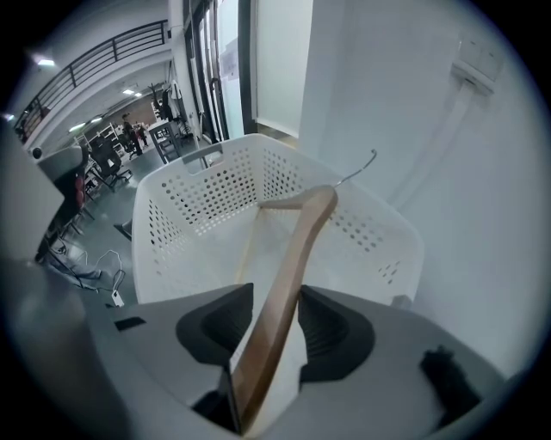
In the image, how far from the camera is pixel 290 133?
899 mm

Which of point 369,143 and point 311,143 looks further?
point 311,143

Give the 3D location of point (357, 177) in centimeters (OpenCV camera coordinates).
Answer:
(22.3, -12.3, 31.7)

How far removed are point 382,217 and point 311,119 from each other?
0.34m

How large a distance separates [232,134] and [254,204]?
1860 millimetres

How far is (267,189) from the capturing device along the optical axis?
1.125 ft

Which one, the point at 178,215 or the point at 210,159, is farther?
the point at 210,159

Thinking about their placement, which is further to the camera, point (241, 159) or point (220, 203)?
point (220, 203)

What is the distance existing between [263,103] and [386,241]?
1.36m

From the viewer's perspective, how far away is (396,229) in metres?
0.14

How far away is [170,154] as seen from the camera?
84.89 inches

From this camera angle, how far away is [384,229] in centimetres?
15.2

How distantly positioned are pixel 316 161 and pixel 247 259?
257 mm

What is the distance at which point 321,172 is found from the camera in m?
0.20

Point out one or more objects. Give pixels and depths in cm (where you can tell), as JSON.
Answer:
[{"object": "wire hook", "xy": [296, 249]}, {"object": "white perforated plastic basket", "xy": [184, 210], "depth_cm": 25.7}]

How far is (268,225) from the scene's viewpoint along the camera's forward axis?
35.6cm

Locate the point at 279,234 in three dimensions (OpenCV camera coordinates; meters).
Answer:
(0.006, 0.033, 0.339)

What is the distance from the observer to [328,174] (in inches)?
7.53
